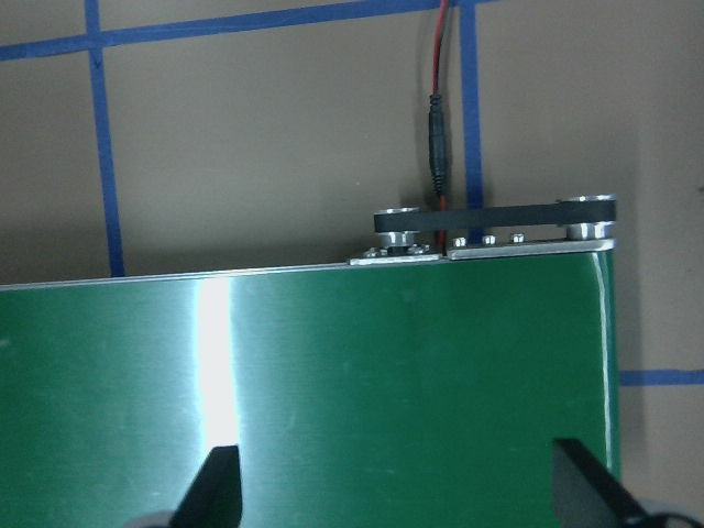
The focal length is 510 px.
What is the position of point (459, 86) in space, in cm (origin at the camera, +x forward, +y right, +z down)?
(31.8, 6.4, -11.1)

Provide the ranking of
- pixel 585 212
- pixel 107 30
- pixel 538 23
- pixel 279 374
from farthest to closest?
1. pixel 107 30
2. pixel 538 23
3. pixel 279 374
4. pixel 585 212

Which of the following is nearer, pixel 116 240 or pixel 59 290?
pixel 59 290

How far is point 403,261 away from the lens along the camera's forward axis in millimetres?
263

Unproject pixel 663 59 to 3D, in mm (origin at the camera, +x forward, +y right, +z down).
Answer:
(304, 185, -122)

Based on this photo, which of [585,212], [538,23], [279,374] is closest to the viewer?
[585,212]

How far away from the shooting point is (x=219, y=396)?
281mm

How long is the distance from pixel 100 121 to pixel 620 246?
351 mm

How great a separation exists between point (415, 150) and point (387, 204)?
1.51 inches

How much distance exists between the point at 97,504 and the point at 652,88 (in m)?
0.412

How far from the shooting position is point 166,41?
0.335m

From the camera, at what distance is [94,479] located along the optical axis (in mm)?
294

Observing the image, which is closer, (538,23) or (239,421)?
(239,421)

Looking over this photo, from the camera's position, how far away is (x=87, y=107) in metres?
0.346

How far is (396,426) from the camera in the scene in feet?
0.889

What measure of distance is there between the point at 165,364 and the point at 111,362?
3.2 centimetres

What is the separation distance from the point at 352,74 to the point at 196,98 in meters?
0.105

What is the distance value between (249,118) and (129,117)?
83 mm

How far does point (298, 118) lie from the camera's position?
1.085 feet

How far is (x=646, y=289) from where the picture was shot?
0.317 m

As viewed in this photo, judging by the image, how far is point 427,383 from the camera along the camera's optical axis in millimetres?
267

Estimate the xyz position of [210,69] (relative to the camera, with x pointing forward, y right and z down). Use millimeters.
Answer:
(334, -96, -127)

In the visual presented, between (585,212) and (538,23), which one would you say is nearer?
(585,212)
